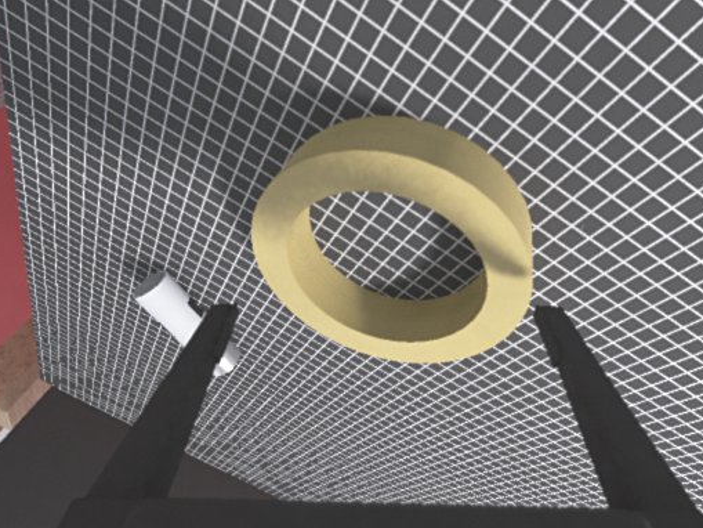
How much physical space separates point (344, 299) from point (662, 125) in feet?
0.43

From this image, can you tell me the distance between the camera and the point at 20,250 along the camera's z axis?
87.95 inches

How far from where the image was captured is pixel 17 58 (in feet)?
0.56

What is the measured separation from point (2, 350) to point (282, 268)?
2654mm

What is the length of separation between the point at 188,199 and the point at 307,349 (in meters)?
0.11

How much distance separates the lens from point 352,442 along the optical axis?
326mm

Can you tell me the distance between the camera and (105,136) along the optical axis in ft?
0.61

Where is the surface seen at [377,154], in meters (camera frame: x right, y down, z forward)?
(0.008, -0.032, 0.122)

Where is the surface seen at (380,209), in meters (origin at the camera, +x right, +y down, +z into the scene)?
(0.012, -0.022, 0.167)

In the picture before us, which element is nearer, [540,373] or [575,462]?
[540,373]

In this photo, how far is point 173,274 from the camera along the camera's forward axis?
243 millimetres

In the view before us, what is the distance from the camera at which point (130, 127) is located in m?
0.18

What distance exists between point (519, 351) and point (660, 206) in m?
0.09

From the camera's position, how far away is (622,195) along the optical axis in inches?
5.23

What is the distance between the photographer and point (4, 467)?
47.8 centimetres

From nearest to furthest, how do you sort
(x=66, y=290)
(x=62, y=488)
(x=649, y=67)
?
(x=649, y=67)
(x=66, y=290)
(x=62, y=488)

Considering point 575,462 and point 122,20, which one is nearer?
point 122,20
